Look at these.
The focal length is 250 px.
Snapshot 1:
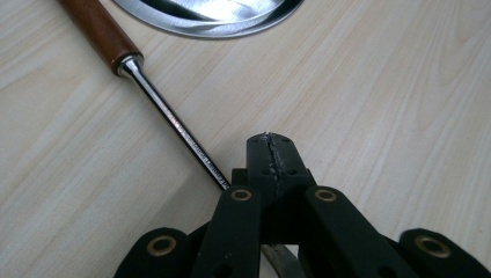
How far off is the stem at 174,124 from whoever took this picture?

0.12 m

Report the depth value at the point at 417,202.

0.14 m

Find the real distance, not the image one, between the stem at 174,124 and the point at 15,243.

0.08 m

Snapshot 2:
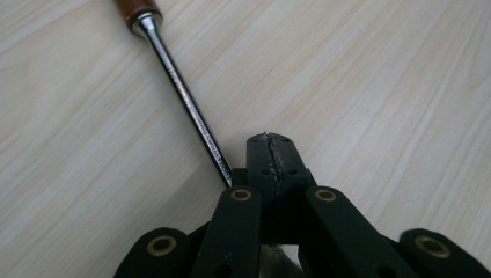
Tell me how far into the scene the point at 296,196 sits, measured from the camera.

0.08 m

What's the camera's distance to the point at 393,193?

0.12 m

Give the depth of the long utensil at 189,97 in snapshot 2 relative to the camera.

0.12 m

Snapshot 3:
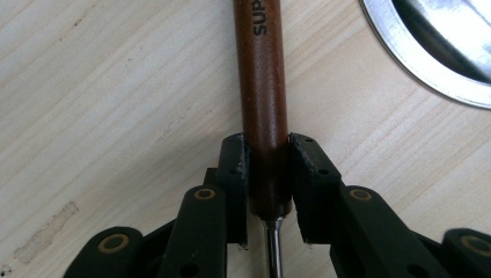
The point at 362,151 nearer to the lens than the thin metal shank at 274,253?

nope

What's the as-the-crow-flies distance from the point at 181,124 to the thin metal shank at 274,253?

0.07 m

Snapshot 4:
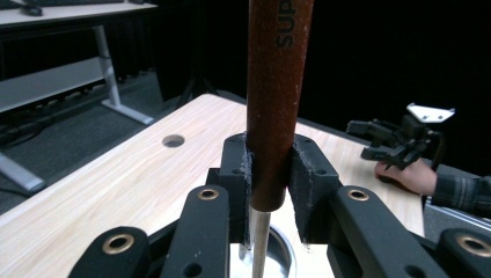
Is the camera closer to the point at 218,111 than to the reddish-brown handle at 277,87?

nope

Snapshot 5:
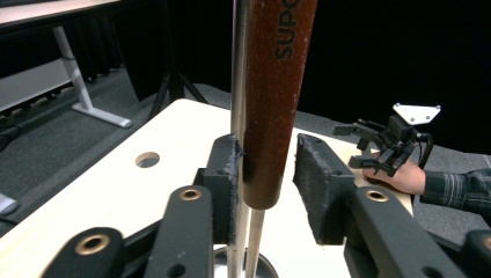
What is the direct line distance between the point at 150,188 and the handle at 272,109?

0.44 m

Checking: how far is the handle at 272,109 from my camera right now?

0.08 m

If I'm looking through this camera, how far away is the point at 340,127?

0.48 m

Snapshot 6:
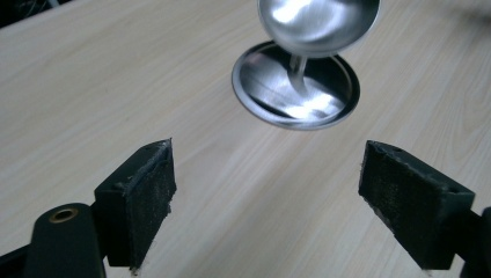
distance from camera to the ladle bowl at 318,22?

0.23 m

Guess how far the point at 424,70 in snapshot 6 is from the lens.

0.31 m

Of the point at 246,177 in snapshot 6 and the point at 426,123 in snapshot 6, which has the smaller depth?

the point at 246,177 in snapshot 6

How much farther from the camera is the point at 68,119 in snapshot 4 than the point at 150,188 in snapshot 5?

1.39 m

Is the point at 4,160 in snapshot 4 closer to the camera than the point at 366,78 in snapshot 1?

nope

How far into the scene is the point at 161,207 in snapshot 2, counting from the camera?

0.11 m

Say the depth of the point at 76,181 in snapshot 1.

0.12 m

